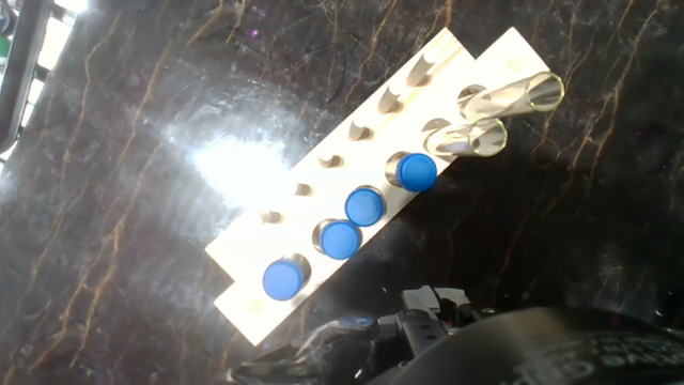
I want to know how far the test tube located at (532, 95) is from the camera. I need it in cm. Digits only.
20.1
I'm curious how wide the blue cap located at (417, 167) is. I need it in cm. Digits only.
2.1
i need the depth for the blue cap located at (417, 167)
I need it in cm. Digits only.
25.3
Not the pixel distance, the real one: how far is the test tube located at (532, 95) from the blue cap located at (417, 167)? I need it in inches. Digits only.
2.8
